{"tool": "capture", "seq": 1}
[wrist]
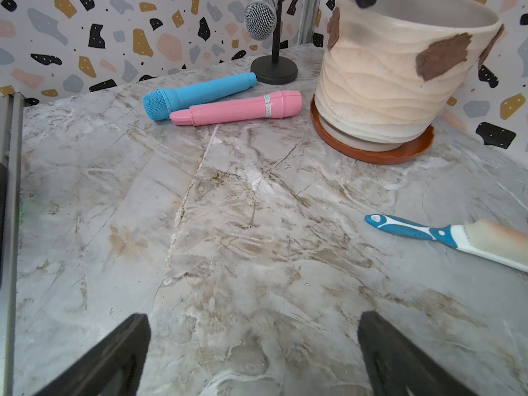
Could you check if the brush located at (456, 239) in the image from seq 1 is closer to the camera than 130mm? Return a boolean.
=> false
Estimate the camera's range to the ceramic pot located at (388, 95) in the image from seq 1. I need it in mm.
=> 299mm
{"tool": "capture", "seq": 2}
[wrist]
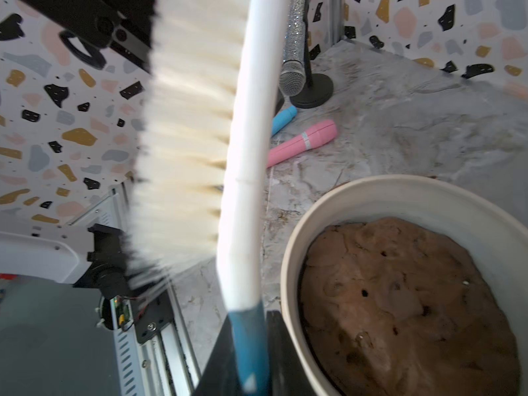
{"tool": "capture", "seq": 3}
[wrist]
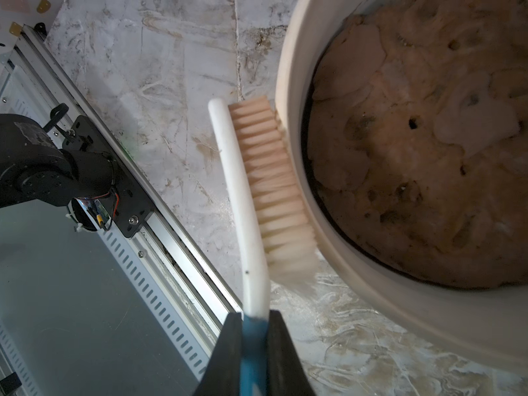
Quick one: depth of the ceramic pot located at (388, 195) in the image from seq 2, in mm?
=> 248mm
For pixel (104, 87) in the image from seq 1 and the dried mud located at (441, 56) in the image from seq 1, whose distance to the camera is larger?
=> pixel (104, 87) in the image from seq 1
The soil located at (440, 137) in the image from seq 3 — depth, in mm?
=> 140mm
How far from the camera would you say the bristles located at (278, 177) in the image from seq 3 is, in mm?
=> 103mm
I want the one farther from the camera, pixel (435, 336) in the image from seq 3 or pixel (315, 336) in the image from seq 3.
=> pixel (315, 336) in the image from seq 3
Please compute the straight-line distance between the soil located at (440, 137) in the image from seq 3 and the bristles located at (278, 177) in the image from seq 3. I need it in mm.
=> 110mm
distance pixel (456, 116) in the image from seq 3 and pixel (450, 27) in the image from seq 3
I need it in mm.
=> 51mm
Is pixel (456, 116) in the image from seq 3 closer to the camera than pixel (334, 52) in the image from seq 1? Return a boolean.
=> true
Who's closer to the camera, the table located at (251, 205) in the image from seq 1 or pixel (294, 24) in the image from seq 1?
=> the table located at (251, 205) in the image from seq 1
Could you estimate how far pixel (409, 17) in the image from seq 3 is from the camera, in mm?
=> 144mm
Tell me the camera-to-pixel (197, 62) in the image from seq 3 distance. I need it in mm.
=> 300mm
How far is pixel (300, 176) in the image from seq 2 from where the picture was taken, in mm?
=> 468mm
